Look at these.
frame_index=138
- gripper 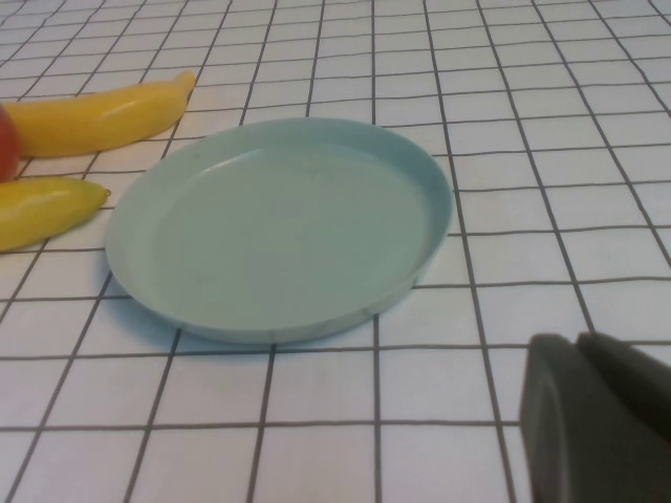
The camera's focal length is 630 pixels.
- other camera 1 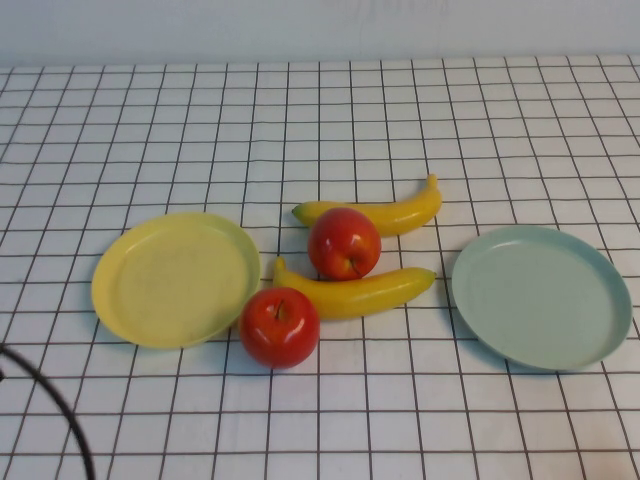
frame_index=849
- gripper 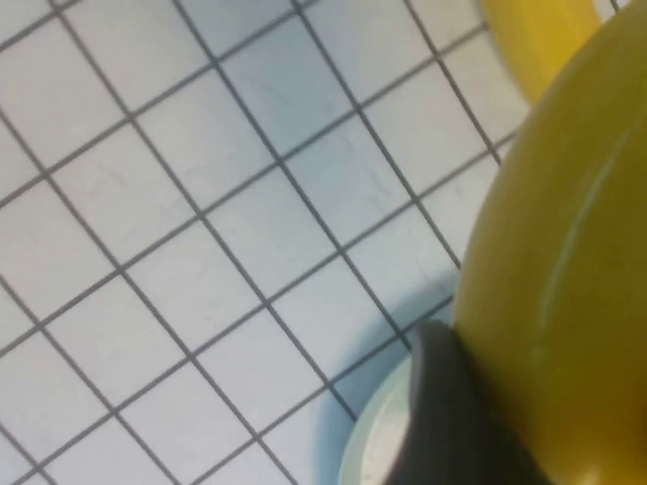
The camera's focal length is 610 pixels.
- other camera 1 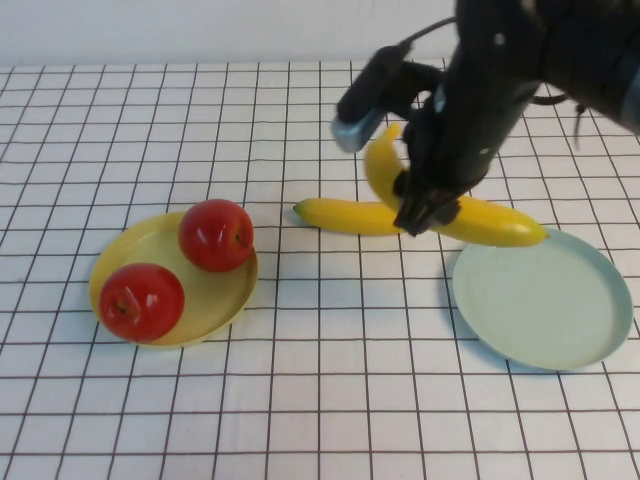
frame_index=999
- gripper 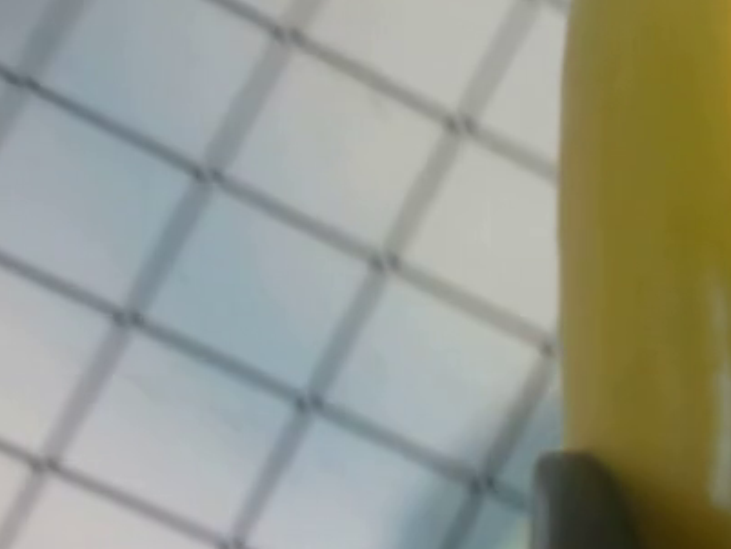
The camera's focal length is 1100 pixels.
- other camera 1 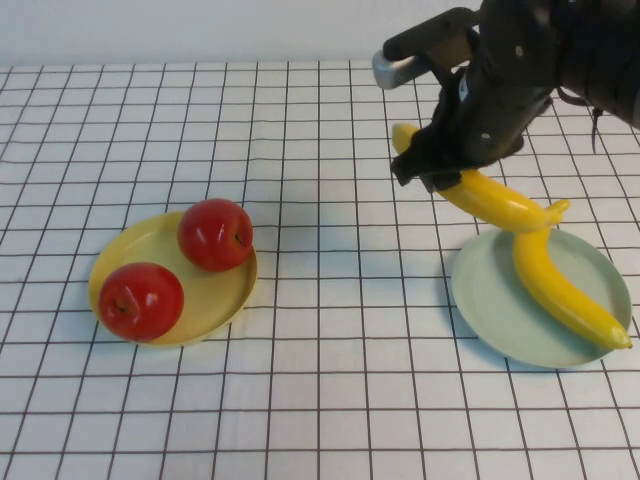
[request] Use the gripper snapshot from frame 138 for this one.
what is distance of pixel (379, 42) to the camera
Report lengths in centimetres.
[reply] It's 57.1 cm away.
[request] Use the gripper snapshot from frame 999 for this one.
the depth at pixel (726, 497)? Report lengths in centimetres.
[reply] Maybe 9.5 cm.
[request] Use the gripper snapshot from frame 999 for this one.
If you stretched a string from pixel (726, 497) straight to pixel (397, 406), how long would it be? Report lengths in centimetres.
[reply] ~17.9 cm
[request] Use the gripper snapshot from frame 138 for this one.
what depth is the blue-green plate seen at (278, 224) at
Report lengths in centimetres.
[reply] About 37.5 cm from the camera.
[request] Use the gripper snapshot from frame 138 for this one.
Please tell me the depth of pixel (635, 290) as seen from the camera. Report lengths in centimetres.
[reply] About 31.2 cm from the camera.
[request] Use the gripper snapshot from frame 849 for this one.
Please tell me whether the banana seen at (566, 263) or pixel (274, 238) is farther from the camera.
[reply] My answer is pixel (274, 238).
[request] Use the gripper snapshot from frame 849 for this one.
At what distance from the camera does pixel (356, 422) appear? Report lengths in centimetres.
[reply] That's 27.4 cm.
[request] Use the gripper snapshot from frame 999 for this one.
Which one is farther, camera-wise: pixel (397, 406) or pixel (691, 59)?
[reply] Farther: pixel (397, 406)
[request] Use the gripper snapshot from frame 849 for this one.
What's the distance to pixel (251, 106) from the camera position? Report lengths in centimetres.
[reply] Somewhere near 25.8 cm.
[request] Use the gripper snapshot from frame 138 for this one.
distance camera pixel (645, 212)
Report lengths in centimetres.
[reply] Estimated at 35.7 cm.
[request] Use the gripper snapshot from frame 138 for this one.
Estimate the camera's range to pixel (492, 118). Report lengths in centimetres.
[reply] Pixel (492, 118) sits about 45.0 cm away.
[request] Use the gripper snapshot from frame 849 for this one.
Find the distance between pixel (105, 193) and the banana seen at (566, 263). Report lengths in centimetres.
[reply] It comes to 21.2 cm.
